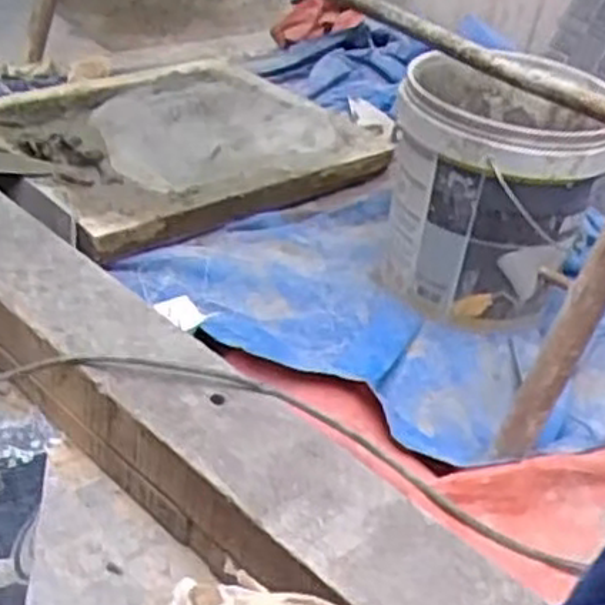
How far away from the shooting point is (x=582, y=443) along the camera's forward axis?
1177 mm

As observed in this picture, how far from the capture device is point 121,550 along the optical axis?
3.210 feet

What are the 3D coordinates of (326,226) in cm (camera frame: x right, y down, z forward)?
(3.8, -12.5, 159.3)

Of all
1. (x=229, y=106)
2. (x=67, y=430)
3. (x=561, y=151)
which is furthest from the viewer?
(x=229, y=106)

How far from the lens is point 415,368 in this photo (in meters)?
1.314

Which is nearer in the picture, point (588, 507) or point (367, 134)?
point (588, 507)

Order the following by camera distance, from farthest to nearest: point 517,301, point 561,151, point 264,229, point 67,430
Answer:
point 264,229, point 517,301, point 561,151, point 67,430

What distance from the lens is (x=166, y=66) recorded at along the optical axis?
1.933m

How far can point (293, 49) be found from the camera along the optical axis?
2.099m

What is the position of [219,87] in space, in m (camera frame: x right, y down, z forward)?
(-0.163, -0.419, 1.884)

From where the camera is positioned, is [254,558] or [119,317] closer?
[254,558]

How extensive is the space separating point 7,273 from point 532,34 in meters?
1.287

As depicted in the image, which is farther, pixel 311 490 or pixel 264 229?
pixel 264 229

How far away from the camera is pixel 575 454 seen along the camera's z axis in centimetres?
113.9

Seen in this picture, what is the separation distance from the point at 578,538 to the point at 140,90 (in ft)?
3.701

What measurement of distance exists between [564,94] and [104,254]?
65.4cm

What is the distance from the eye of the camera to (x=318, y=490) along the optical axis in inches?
37.32

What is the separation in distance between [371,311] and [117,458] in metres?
0.494

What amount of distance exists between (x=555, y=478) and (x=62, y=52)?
1425 millimetres

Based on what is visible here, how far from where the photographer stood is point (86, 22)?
2227mm

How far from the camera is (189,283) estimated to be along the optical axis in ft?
4.492

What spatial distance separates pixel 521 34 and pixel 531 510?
4.026 ft

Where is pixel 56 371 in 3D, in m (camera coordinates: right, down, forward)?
(-0.272, 0.077, 1.065)
